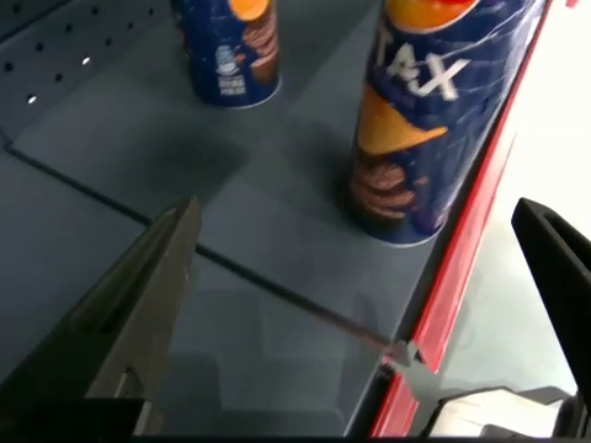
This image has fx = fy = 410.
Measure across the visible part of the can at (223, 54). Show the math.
Actual size ~ 6.3 cm
Edges: (185, 54), (278, 54)
Apparent size = 278 - 185 = 93 px
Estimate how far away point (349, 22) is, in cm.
36.2
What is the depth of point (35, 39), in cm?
26.5
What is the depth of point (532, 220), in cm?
11.5
